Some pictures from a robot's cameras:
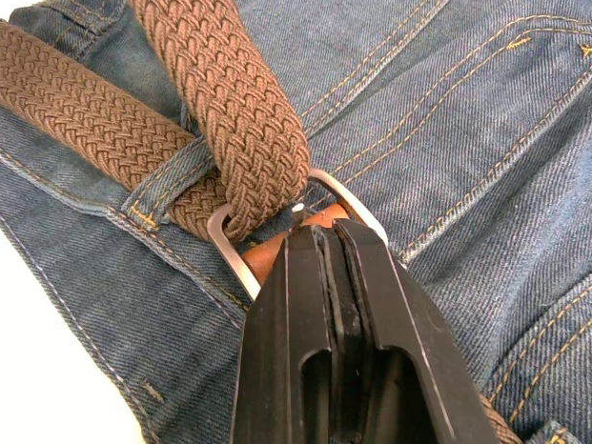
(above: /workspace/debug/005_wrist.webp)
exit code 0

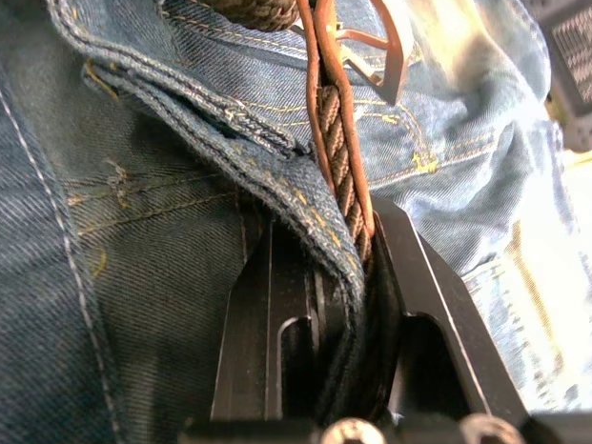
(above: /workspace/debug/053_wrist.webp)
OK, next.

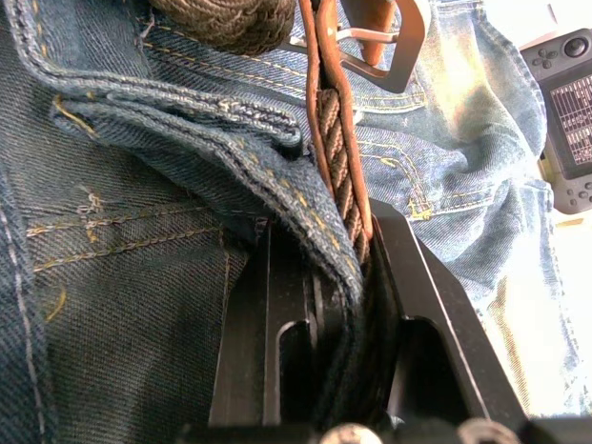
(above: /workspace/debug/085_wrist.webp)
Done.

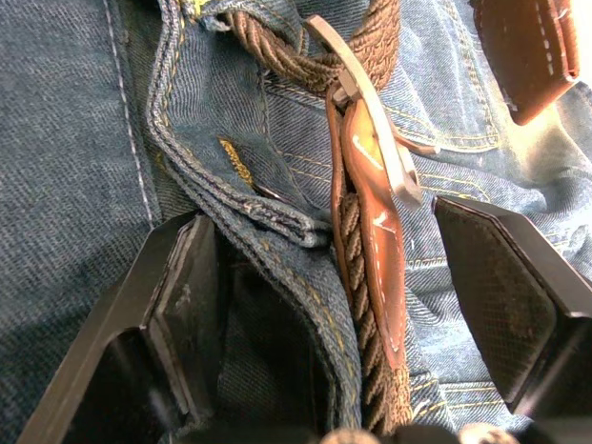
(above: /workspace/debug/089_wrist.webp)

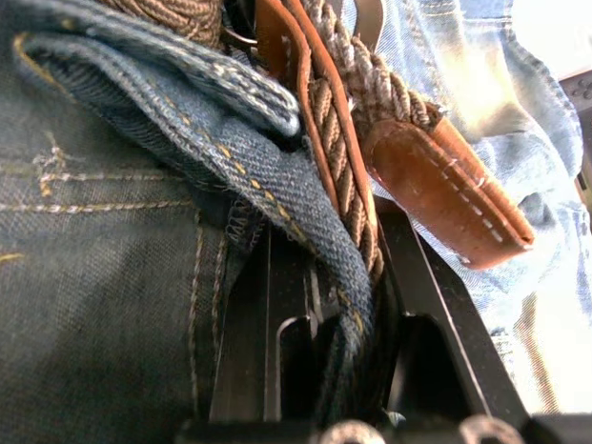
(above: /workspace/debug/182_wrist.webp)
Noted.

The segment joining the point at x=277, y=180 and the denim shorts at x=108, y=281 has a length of 42 millimetres.
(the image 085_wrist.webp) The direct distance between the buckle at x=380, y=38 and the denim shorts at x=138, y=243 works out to 81 millimetres.
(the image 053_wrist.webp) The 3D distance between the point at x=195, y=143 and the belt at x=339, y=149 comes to 29 millimetres.
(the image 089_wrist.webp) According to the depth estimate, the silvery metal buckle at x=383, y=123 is 83 millimetres from the camera.
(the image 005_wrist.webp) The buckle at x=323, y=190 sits 122 millimetres from the camera.
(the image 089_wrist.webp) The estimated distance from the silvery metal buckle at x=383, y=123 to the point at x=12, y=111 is 81 millimetres.
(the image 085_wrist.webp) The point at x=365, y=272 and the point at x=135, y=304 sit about 56 millimetres from each other.
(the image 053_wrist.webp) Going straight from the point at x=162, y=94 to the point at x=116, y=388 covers 66 millimetres.
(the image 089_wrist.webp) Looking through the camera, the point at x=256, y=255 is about 77 millimetres away.
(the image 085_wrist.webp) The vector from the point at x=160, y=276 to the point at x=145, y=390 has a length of 26 millimetres.
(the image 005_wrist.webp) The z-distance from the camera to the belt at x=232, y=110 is 96 millimetres.
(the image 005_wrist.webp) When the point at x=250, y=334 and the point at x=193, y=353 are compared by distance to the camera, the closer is the point at x=250, y=334.
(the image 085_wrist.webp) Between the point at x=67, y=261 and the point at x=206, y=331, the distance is 37 millimetres.
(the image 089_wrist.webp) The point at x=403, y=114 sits 155 millimetres from the camera.
